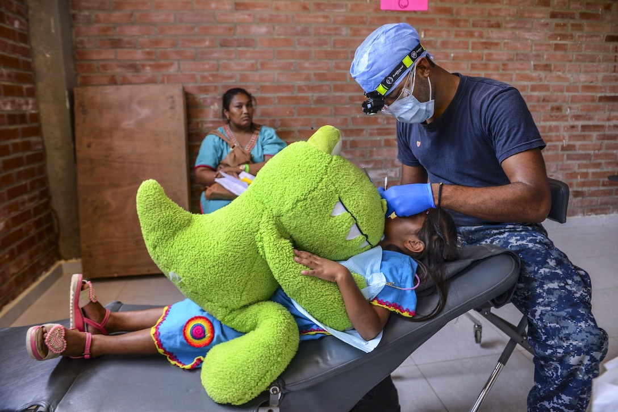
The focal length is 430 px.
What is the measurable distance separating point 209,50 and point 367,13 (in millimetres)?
1171

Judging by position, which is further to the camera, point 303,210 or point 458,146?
point 458,146

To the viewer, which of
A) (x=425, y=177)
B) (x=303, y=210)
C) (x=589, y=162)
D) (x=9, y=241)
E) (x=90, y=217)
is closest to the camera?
(x=303, y=210)

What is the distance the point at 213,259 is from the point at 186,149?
2059 millimetres

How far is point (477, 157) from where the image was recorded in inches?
60.0

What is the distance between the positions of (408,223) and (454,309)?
0.30 meters

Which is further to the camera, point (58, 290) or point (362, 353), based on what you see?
point (58, 290)

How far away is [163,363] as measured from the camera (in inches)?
49.8

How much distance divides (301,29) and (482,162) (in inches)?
79.3

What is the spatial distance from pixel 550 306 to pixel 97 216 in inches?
108

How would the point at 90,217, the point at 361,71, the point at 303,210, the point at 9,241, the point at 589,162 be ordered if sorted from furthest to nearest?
the point at 589,162
the point at 90,217
the point at 9,241
the point at 361,71
the point at 303,210

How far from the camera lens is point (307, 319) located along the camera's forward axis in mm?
1225

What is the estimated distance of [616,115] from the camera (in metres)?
3.67

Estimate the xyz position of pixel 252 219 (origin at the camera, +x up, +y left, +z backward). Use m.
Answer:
(-0.03, 0.14, -1.09)

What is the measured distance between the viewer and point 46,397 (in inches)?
43.3

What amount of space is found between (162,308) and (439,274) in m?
0.95

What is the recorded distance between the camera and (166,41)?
9.73ft

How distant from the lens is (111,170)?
2.93 m

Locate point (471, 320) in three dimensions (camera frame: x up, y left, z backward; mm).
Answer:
(-570, -813, -2143)

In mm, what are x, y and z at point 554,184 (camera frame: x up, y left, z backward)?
(75, -874, -1530)

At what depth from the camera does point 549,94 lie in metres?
3.52

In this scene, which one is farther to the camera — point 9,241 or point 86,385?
point 9,241

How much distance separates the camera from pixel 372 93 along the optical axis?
4.99 ft
